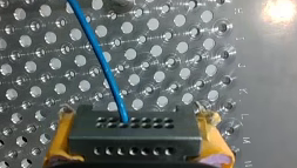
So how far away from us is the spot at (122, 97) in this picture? approx. 307 mm
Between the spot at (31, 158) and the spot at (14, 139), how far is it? approx. 22 mm
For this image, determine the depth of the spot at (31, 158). approx. 311 mm
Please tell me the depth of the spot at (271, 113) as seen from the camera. approx. 306 mm
